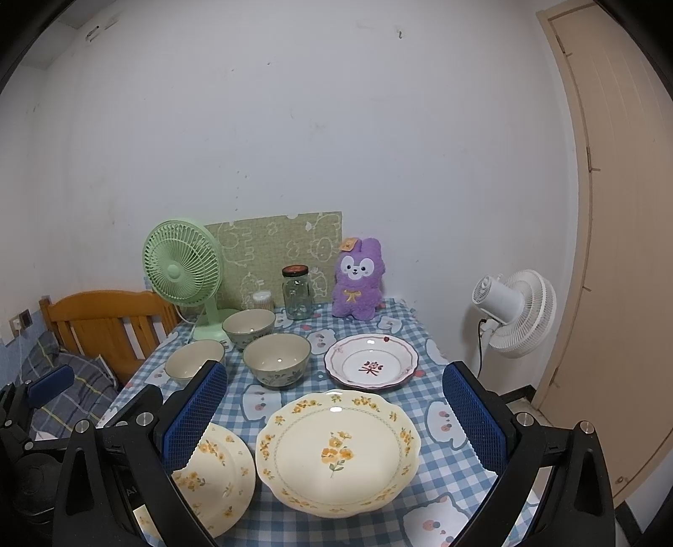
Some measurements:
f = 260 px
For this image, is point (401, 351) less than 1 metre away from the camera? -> yes
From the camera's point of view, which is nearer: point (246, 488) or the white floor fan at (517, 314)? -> point (246, 488)
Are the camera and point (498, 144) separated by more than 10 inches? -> yes
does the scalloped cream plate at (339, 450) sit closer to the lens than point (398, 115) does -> yes
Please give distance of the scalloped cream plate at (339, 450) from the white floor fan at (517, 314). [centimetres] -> about 65.2 centimetres
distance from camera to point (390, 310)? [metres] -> about 0.729 metres
